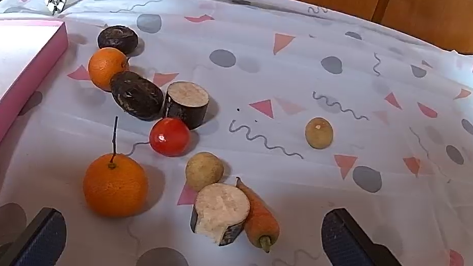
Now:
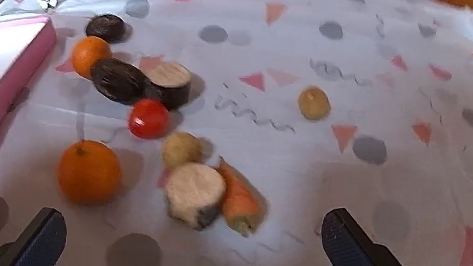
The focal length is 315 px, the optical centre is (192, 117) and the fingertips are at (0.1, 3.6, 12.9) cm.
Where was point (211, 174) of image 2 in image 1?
[237, 194]
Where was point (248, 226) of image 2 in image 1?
[270, 243]
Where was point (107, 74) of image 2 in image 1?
[130, 88]
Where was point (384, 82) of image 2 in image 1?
[379, 118]
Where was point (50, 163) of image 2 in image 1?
[69, 172]
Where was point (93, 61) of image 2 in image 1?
[114, 73]
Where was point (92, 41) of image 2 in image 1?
[111, 52]
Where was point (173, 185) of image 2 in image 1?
[202, 203]
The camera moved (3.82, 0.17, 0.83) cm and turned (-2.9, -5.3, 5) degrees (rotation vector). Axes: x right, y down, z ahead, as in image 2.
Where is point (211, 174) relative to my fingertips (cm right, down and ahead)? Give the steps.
In image 1: (237, 194)
Lens distortion: small
Corrected for the turn = (237, 194) rotated by (2.9, 5.3, -5) degrees = (272, 173)
Disparity in x = 272 - 211 = 61 px
Pixels from centre = 272 - 192 = 80 px
Depth = (focal length * move right - pixels from centre * move ahead) / disparity = (315 * 3.82 - 80 * 0.83) / 61 = (1203.3 - 66.4) / 61 = 1136.9 / 61 = 18.6 cm
Right of the camera = (x - centre x) * depth / focal length = (211 - 192) * 18.6 / 315 = 1.1 cm
Down from the camera = (y - centre y) * depth / focal length = (174 - 117) * 18.6 / 315 = 3.4 cm
From the fingertips = (right, down, depth) - fingertips = (1.1, 3.4, 18.6) - (0.1, 3.6, 12.9) = (1.0, -0.2, 5.7) cm
Would closing now pinch that exact spot? no
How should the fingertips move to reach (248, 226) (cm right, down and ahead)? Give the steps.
In image 1: (270, 243)
Lens distortion: too large to triangulate
Estimated depth ~ 16.4 cm
Right of the camera ~ 3.0 cm
Down from the camera ~ 6.0 cm
From the fingertips = (right, down, depth) - fingertips = (3.0, 6.0, 16.4) - (0.1, 3.6, 12.9) = (2.9, 2.4, 3.5) cm
Would closing now pinch that exact spot? no
